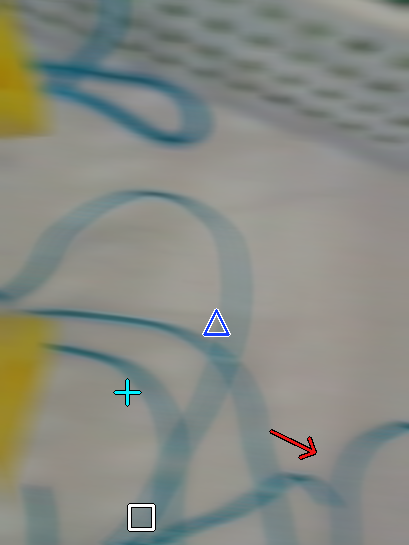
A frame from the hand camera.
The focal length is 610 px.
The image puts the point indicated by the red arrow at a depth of 222 mm.
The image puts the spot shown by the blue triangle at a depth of 225 mm.
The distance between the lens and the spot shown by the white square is 212 mm.
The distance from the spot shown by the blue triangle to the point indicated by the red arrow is 58 mm.
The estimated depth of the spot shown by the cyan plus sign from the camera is 218 mm.
